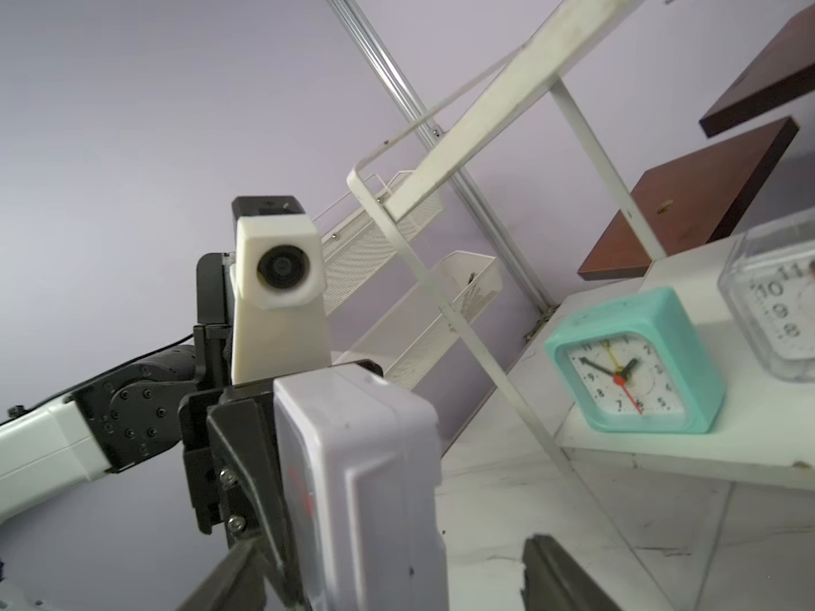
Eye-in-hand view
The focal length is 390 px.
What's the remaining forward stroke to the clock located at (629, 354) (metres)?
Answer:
About 0.106 metres, forward only.
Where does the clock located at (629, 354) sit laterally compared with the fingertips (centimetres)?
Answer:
Maybe 11.6 centimetres to the right.
